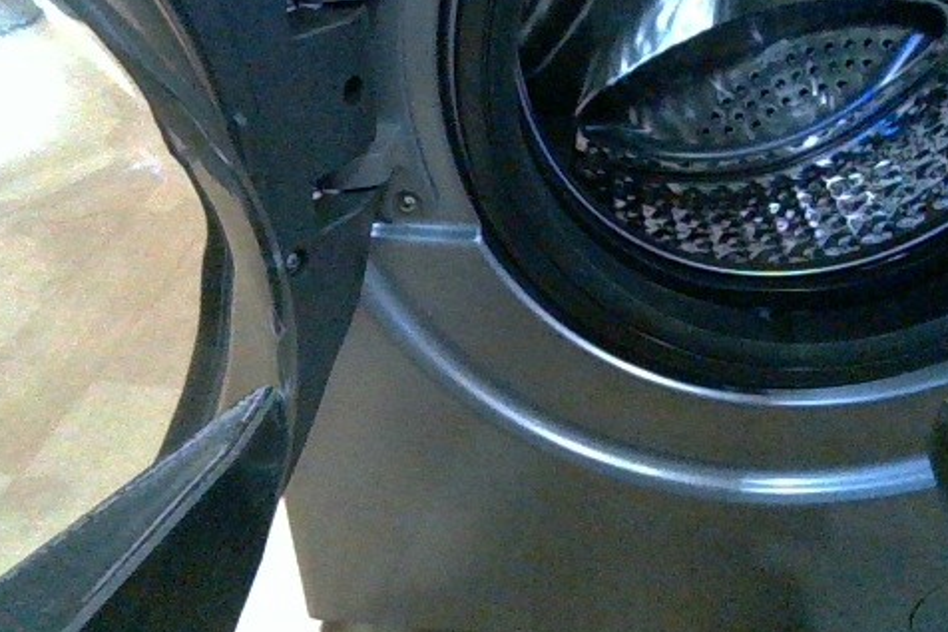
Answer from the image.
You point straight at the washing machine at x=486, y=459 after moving 3 cm left and 28 cm down.
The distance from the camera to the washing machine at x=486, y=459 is 50 cm.
